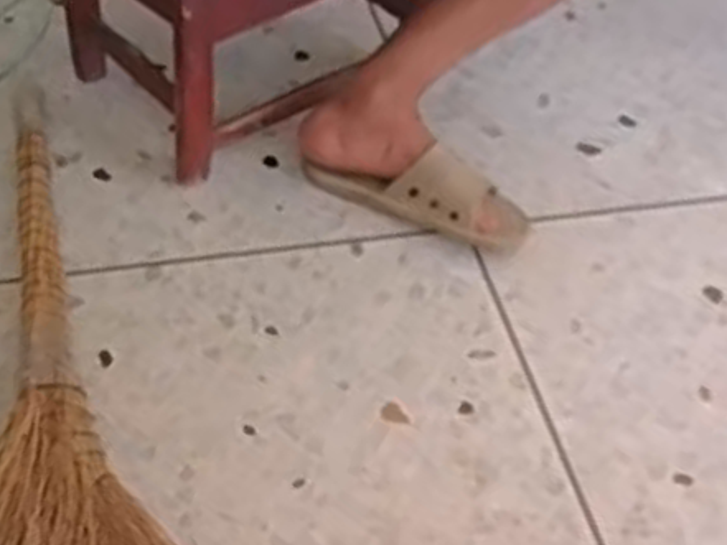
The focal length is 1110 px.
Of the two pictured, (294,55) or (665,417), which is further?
(294,55)

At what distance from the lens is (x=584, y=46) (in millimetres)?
1599

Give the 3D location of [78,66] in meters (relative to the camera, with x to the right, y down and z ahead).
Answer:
(-0.372, -0.269, 1.435)

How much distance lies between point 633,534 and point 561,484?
7.7 cm

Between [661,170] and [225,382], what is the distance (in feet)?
2.002

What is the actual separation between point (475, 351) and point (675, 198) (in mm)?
347

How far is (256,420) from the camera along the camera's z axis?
112.2 cm

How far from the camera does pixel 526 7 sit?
1.292m

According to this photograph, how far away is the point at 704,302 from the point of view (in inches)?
51.47

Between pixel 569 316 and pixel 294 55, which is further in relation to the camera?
pixel 294 55

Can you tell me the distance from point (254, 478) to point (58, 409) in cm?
20.4

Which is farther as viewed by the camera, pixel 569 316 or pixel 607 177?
pixel 607 177

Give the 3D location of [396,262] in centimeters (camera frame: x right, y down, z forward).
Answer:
(3.1, -0.9, 128.6)

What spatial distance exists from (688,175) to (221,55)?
577 millimetres

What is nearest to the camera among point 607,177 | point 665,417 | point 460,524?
point 460,524

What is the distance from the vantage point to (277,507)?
106.1 centimetres

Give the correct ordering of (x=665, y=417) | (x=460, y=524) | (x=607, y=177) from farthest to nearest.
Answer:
(x=607, y=177) > (x=665, y=417) > (x=460, y=524)

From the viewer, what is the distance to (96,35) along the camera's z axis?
1411mm

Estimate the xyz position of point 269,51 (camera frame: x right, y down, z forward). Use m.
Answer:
(-0.128, -0.286, 1.484)

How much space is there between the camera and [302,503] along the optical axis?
106.9 cm

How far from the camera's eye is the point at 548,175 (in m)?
1.410

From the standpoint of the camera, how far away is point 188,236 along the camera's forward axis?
50.46 inches

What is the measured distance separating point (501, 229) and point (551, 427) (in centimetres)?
24.7
